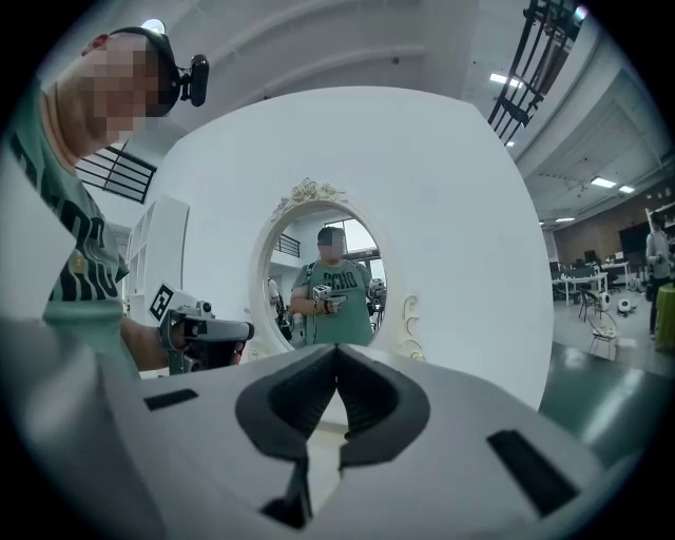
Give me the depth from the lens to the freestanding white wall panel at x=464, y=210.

Its depth is about 16.1 inches.

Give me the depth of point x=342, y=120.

Its depth is about 21.6 inches.

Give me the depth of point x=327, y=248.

Its depth is about 21.6 inches.

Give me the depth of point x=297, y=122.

Its depth is about 24.0 inches.

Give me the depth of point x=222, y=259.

Its depth is about 26.0 inches.

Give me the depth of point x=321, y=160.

Its depth is about 21.3 inches.

